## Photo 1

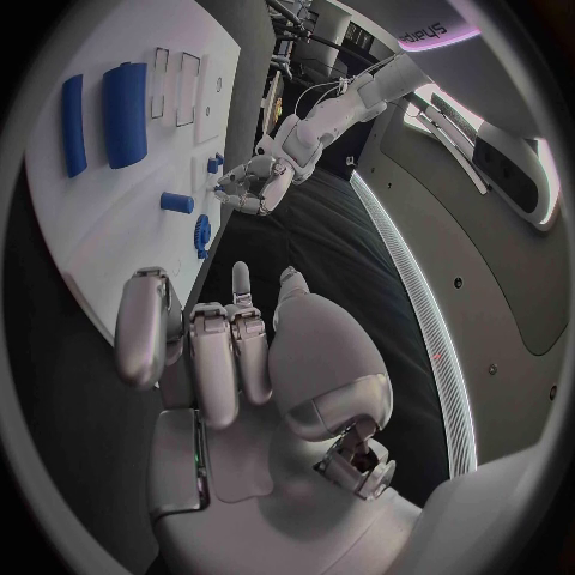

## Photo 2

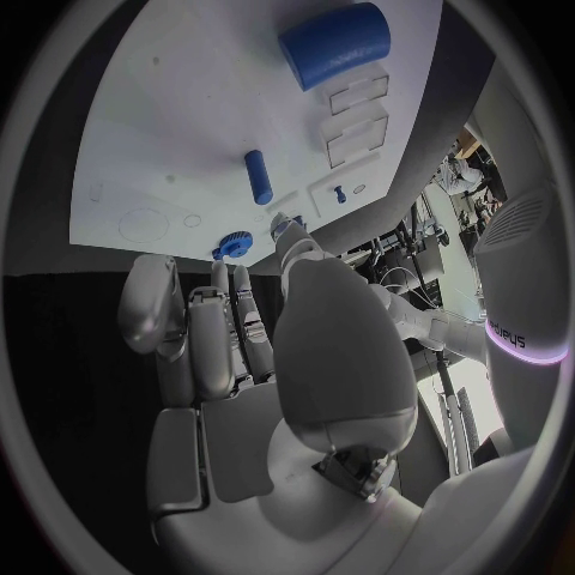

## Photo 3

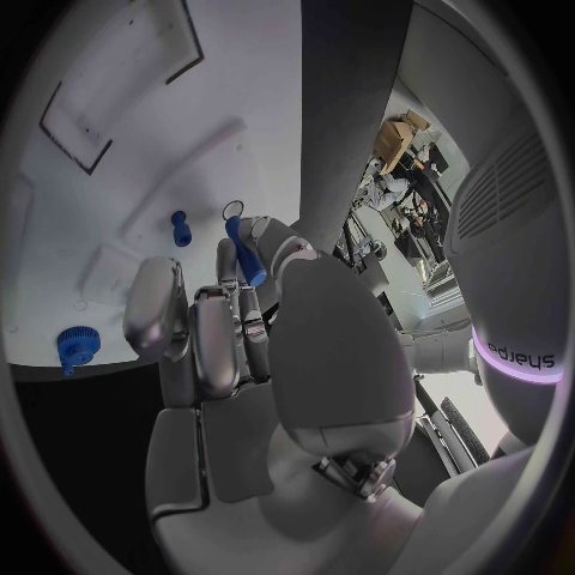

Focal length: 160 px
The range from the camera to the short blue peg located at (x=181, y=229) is 0.10 metres.
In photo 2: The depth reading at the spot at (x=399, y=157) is 0.18 metres.
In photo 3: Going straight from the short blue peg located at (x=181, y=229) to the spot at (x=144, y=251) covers 0.05 metres.
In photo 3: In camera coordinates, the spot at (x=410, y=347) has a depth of 0.37 metres.
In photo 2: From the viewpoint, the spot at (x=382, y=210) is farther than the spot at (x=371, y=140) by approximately 0.26 metres.
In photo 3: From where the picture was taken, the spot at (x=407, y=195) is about 1.79 metres away.
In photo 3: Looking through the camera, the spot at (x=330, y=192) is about 0.24 metres away.
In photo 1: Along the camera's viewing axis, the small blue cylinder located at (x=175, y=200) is 0.15 metres out.
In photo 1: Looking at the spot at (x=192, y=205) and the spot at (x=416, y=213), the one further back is the spot at (x=416, y=213).
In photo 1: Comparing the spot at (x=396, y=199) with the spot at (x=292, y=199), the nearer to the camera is the spot at (x=292, y=199).
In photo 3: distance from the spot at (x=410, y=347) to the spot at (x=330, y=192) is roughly 0.41 metres
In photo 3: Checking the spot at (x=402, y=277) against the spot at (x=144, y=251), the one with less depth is the spot at (x=144, y=251).
